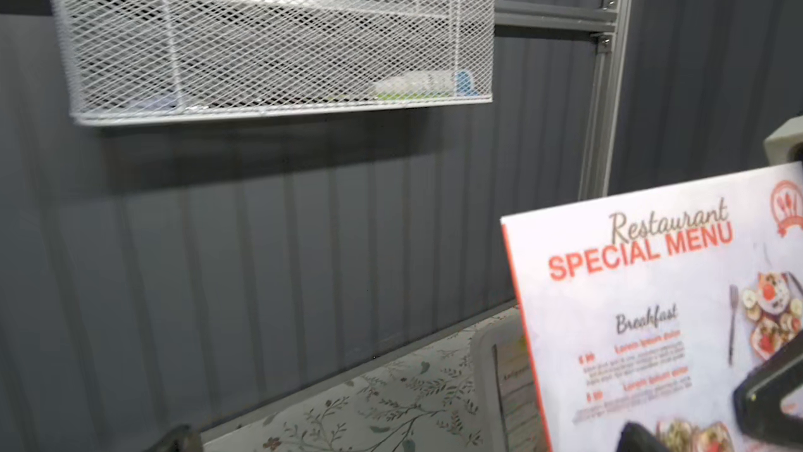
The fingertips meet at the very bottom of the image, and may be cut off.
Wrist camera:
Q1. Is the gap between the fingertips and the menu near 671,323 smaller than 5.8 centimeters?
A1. no

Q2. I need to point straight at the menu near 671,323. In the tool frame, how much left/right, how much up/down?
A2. 9.9 centimeters right; 2.1 centimeters down

